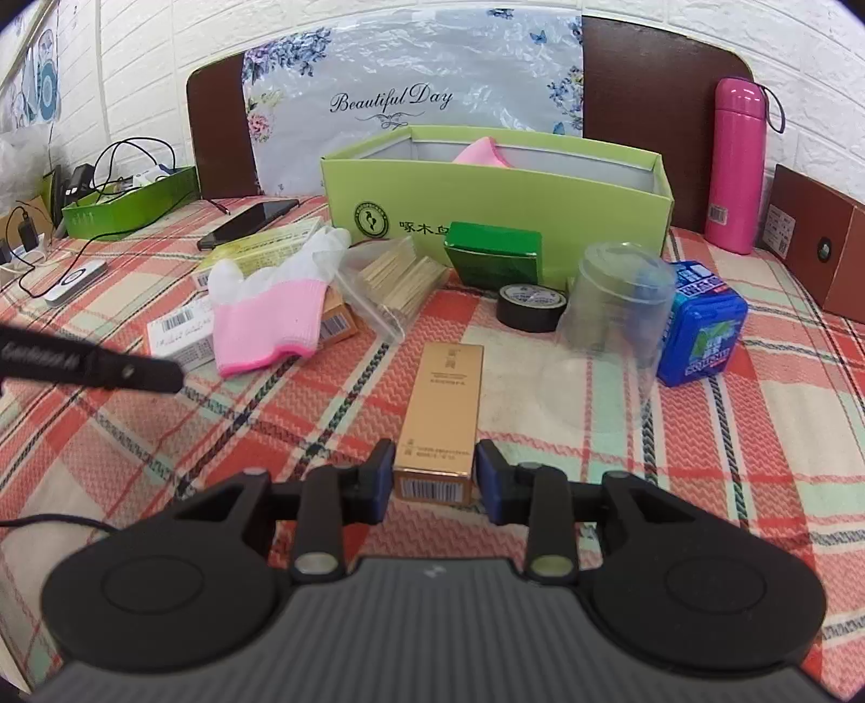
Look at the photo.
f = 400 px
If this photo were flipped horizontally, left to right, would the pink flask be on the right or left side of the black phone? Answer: Left.
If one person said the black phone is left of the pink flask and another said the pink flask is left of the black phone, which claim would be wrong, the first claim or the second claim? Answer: The second claim.
